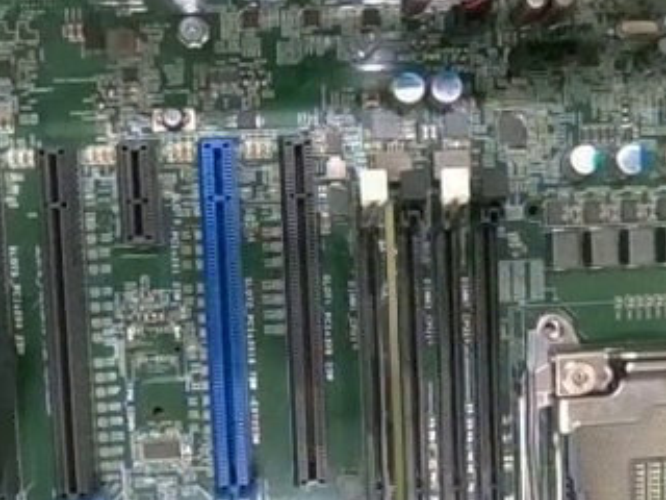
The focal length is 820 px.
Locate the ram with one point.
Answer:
(398,338)

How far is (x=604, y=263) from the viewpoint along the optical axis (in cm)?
21.7

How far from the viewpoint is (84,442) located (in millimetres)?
214

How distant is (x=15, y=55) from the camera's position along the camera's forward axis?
215 millimetres

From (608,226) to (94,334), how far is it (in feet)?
0.46

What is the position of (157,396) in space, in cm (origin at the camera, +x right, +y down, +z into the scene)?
(-4.7, 3.9, 21.7)

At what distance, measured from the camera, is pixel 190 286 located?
0.22 metres

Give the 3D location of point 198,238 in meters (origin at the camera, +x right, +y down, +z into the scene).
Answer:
(-0.035, -0.003, 0.217)

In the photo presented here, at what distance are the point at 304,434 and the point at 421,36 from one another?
11.0 cm

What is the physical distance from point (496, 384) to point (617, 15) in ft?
0.34

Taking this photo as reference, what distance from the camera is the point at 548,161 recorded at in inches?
8.73

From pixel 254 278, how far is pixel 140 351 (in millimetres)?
36

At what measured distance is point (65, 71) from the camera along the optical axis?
0.22 m

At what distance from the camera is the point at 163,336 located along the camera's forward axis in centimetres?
21.7

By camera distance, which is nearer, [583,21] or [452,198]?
[452,198]

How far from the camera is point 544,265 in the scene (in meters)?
0.22
